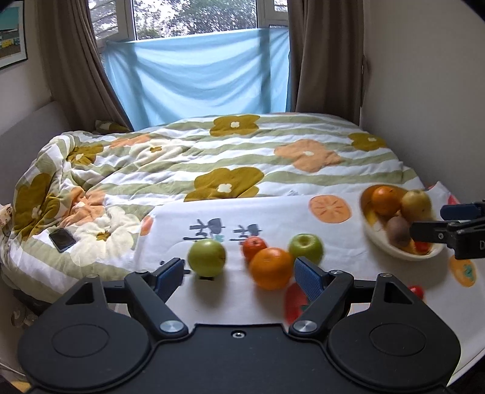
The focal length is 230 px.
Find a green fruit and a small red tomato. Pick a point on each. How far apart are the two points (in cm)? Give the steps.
Green fruit: pixel (206, 257), depth: about 29.4 cm
Small red tomato: pixel (418, 289), depth: about 23.7 cm
Gap across the image: about 31.1 cm
Depth gap = 29.4 - 23.7 = 5.7 cm
Total distance = sqrt(gap across the image^2 + depth gap^2) = sqrt(31.1^2 + 5.7^2) = 31.6 cm
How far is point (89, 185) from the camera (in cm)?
86.4
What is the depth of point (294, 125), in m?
1.141
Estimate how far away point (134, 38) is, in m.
1.093
